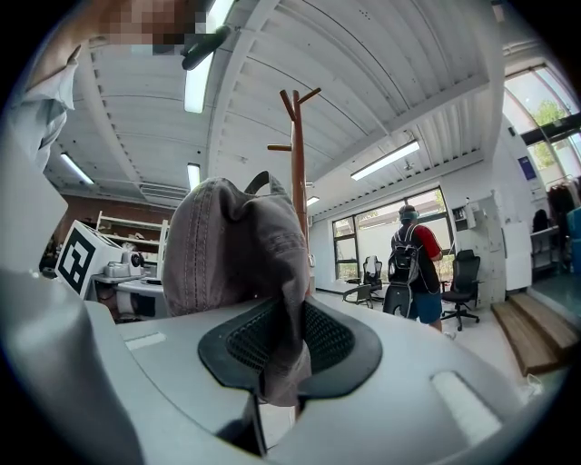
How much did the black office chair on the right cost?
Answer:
I can't tell what the chair cost from a photo.
How far into the scene is the point at x=314, y=194, counting from the camera, in m? No need to be exact. Number only.
Answer:
3.7
how far away is the cap at x=237, y=254 from the camera in this shot
Measure in m. No need to be exact. Number only.
Answer:
0.1
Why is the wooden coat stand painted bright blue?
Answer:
The wooden stand isn't blue; it is a reddish brown.
Depth reading at the point at x=351, y=243, in m? No need to be exact. Number only.
Answer:
4.2
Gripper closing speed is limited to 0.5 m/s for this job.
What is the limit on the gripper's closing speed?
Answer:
The gripper's closing speed is limited to 0.5 m/s.
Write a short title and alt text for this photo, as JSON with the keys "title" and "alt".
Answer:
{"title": "Gripper holding a hat in a workshop", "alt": "Fisheye view of a black-tipped gripper holding a greyish-brown fabric hat, with a wooden coat stand behind it and a person standing further back in a bright room."}
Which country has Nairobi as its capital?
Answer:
Kenya
Find the depth of the rack at x=298, y=163. Measure in m. No need to be exact. Number only.
Answer:
0.3
